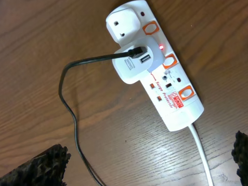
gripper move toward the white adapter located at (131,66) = Left: 2 cm; up: 1 cm; forward: 15 cm.
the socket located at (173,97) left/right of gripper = Right.
